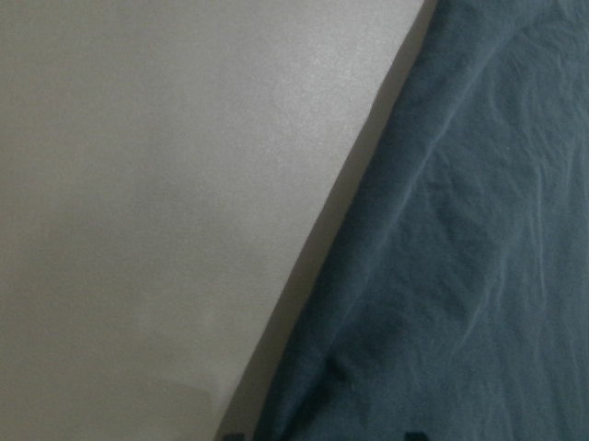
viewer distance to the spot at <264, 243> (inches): 7
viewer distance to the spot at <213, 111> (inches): 6
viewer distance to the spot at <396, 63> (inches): 8
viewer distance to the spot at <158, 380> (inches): 6
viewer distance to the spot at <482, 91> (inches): 10
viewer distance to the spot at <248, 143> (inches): 7
